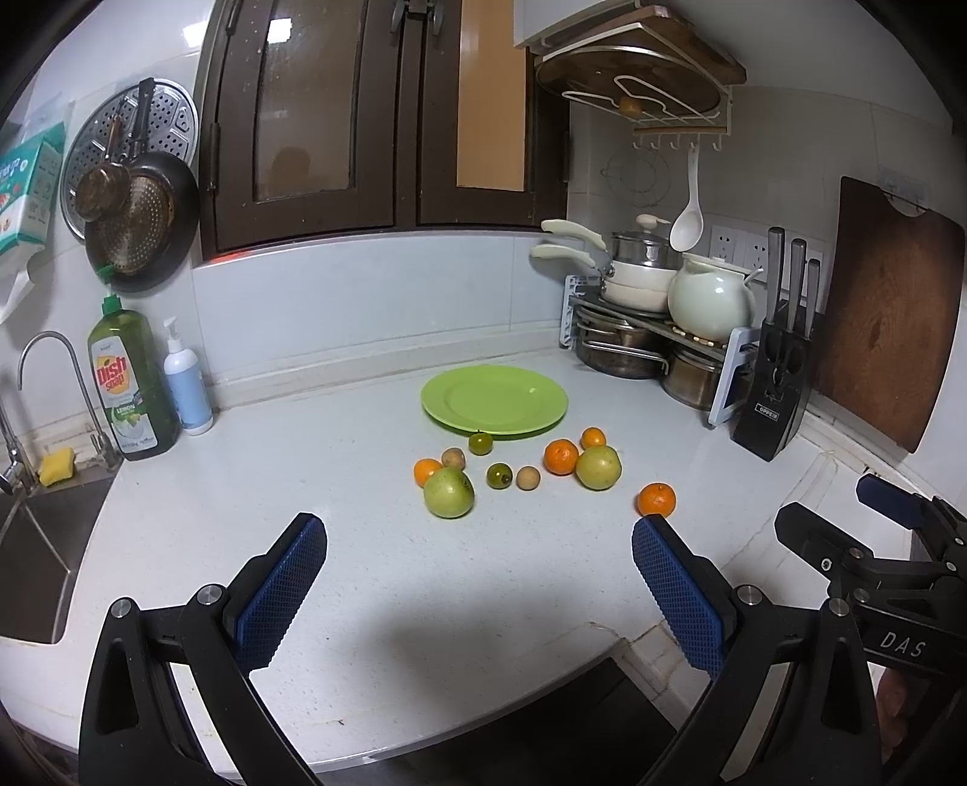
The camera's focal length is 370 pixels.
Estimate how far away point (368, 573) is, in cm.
29.8
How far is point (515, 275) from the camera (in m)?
0.720
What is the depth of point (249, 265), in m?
0.483
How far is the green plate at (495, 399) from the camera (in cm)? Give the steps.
Physical size ≈ 22.1 cm
Opposite edges: (421, 400), (567, 400)
Size in the image = 567 − 421 = 146 px
Depth = focal length × physical size ÷ size in the image = 370 × 22.1 ÷ 146 = 56.0 cm
